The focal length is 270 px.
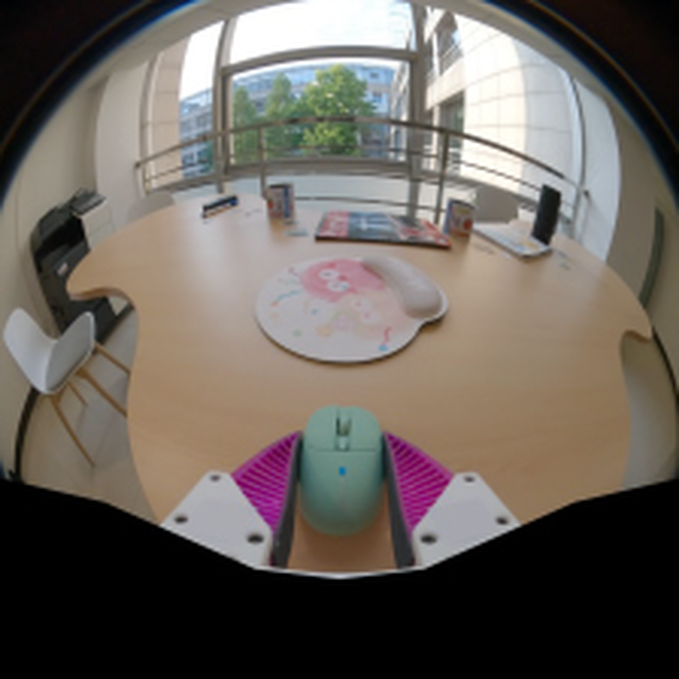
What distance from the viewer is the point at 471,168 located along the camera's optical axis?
4.842 feet

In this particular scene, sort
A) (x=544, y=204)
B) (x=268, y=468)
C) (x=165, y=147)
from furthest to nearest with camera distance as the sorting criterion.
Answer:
(x=165, y=147)
(x=544, y=204)
(x=268, y=468)

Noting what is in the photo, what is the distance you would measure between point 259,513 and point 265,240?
518mm

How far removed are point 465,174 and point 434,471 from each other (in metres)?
2.107

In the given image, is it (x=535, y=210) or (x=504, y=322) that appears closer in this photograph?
(x=504, y=322)

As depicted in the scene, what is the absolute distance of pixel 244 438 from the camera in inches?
7.89

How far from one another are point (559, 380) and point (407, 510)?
299 millimetres

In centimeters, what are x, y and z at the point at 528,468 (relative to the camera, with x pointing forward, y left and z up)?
(17.0, -17.1, -11.8)

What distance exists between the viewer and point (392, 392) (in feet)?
0.789

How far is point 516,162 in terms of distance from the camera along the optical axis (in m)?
1.329

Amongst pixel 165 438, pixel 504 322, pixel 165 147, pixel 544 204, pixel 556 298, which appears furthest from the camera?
pixel 165 147

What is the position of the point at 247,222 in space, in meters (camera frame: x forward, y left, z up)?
(0.608, 0.239, 0.298)

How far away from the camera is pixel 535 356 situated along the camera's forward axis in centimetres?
27.4

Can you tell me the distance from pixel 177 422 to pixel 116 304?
210.1cm

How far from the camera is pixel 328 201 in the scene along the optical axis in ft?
6.013

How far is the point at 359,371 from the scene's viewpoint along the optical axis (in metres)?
0.258

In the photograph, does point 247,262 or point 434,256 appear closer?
point 247,262

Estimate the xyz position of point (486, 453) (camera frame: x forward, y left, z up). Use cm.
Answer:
(18.9, -12.7, -10.0)

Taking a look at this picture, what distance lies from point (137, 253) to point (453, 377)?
76.2 cm

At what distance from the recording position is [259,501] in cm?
8.2

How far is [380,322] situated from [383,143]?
1844 millimetres

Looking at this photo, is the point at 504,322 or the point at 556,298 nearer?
the point at 504,322

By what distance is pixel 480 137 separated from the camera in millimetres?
1222
